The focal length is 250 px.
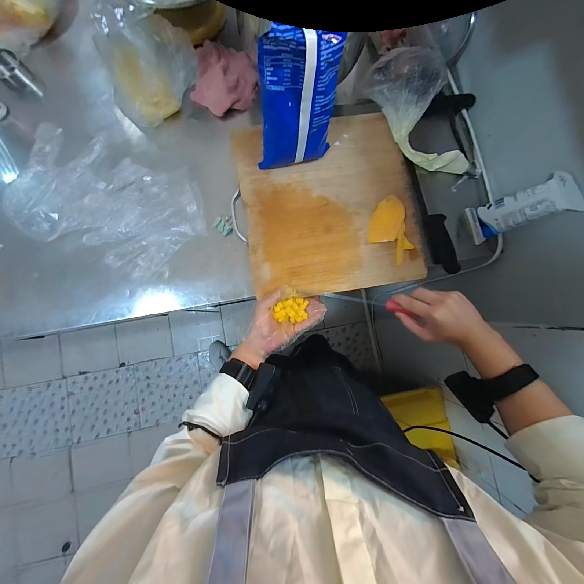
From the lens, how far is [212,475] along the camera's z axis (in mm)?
229

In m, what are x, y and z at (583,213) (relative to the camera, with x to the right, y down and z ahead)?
(0.450, -0.121, 0.383)

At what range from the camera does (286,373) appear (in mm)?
449

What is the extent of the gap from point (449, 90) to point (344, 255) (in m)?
0.455

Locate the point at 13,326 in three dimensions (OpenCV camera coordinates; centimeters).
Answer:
(-49.5, 6.2, 44.1)

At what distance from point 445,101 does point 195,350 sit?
49.27 inches

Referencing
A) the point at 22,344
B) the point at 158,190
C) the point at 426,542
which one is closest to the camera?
the point at 426,542

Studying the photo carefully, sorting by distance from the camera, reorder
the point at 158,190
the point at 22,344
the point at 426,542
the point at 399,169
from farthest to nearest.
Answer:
the point at 22,344 > the point at 399,169 > the point at 158,190 > the point at 426,542

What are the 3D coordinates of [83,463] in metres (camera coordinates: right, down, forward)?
(-0.931, 0.765, 1.107)

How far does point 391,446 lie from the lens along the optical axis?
0.814ft

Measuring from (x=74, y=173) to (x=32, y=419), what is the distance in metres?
1.265

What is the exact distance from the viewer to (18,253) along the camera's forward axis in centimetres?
45.8

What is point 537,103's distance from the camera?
0.423 m

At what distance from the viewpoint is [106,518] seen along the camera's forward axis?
240mm

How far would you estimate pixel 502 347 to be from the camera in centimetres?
33.3

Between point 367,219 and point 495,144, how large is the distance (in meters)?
0.300

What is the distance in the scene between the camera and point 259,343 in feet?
1.374

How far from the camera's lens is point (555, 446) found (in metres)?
0.284

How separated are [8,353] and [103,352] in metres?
0.387

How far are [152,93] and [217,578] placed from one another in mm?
655

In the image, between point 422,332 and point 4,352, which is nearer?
point 422,332

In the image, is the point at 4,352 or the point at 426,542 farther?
the point at 4,352

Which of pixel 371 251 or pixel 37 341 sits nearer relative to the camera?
pixel 371 251
